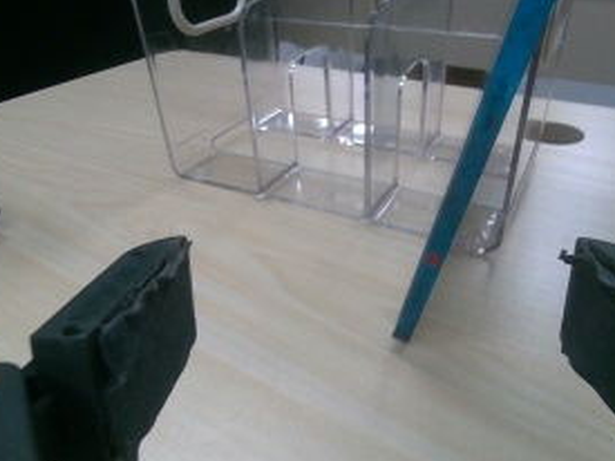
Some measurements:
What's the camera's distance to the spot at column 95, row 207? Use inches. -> Roughly 13.6 in.
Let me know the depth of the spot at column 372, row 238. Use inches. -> Roughly 11.5 in.
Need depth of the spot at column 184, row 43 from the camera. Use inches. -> Roughly 13.2 in.
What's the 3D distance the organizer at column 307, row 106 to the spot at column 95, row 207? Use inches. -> Roughly 8.6 in.
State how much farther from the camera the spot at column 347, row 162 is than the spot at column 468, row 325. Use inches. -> Roughly 5.7 in.
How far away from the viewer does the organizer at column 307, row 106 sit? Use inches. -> Roughly 18.4 in.
